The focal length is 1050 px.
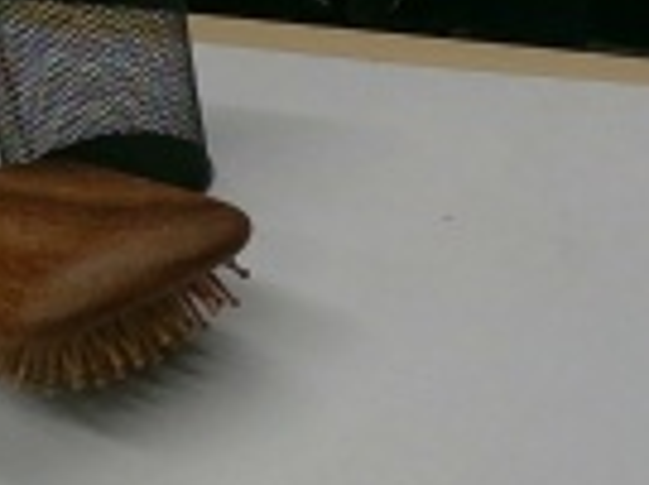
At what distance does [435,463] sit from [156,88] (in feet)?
0.598

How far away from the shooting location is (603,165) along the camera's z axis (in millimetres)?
405

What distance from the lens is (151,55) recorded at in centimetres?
37.2

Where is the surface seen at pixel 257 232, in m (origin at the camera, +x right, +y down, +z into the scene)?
(-0.025, -0.003, 0.381)

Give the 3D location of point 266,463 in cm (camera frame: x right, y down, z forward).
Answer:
(-1.5, 5.8, 27.1)

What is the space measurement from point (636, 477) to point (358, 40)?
0.415m

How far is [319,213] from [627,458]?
165 mm

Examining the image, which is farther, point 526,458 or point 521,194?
point 521,194

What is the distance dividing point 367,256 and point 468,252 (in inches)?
1.35

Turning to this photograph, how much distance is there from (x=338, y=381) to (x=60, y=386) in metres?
0.082

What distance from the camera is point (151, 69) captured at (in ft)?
1.229

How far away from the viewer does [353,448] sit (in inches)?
10.71

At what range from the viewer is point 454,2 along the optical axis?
2.073 meters

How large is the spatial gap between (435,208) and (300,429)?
13.1 cm

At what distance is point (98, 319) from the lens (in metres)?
0.269

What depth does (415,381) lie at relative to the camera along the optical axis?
0.296 m

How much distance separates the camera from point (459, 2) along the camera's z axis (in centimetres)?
207.0

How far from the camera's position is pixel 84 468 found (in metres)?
0.274

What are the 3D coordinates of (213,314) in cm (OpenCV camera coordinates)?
(-3.2, 2.1, 30.4)
